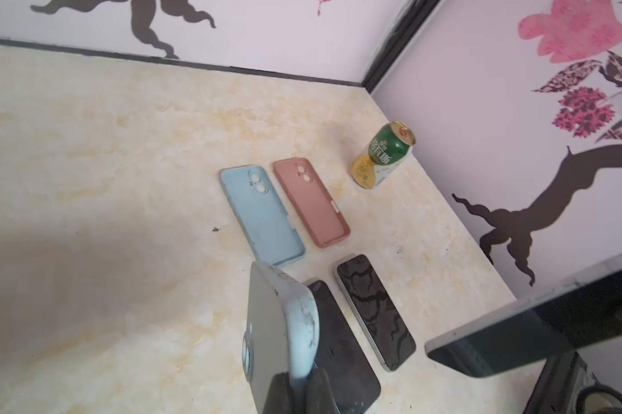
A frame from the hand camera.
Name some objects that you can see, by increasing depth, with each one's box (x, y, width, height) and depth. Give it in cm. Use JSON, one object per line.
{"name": "black smartphone", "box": [335, 255, 81, 116], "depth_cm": 41.1}
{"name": "light blue phone case", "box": [220, 165, 86, 101], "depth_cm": 42.7}
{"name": "pink phone case", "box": [273, 158, 78, 90], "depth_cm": 47.9}
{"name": "green beverage can", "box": [351, 121, 65, 68], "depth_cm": 49.9}

